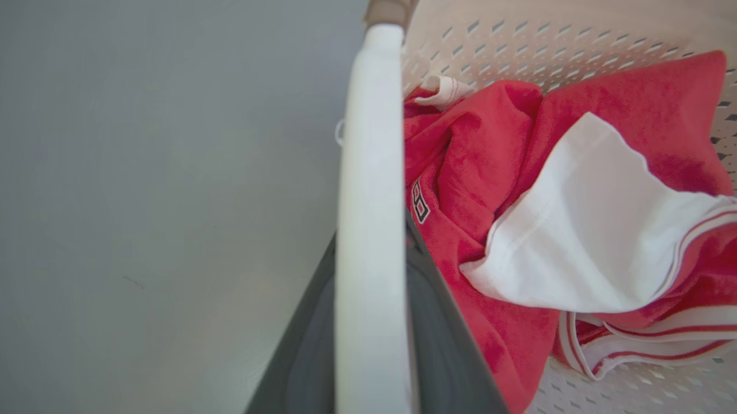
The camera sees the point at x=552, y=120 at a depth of 144 mm.
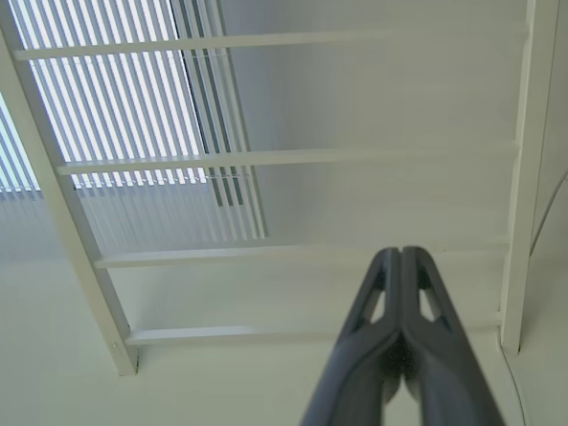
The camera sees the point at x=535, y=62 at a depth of 681 mm.
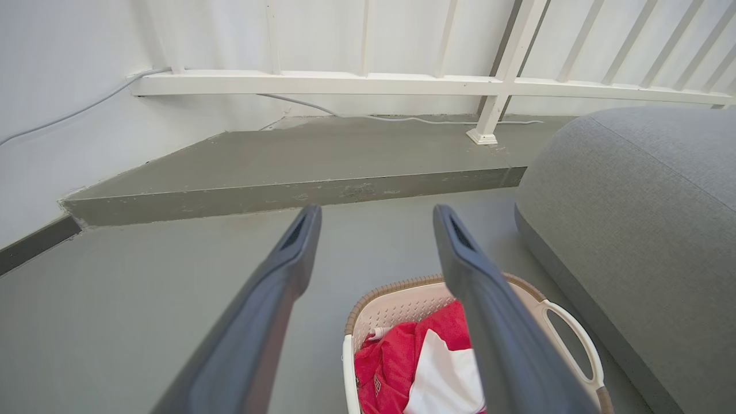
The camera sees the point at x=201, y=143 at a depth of 708 mm.
